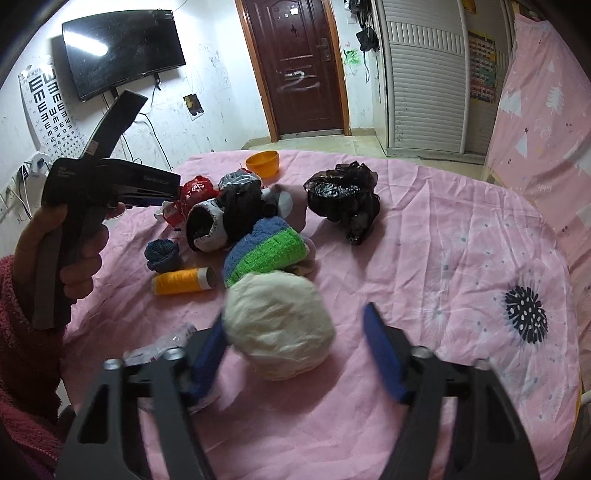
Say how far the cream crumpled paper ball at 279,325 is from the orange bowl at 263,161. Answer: 22.5 cm
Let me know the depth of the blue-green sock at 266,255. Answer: 13.0 cm
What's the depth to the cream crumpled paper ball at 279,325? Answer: 9.4 cm
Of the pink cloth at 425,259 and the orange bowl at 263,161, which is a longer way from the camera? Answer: the orange bowl
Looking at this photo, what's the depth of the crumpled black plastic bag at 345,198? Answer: 15.8 cm
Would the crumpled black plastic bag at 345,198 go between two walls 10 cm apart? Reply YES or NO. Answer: YES
